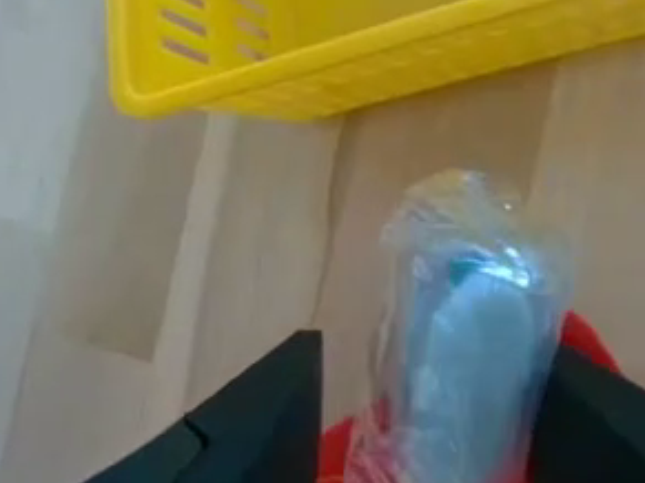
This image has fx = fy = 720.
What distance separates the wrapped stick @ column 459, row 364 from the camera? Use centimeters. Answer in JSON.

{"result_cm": 10}

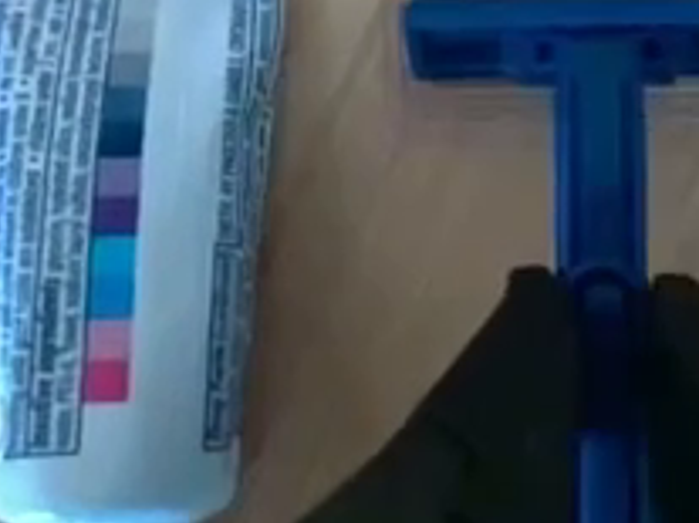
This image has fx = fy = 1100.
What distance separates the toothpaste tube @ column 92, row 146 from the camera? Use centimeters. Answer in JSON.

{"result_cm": 11}

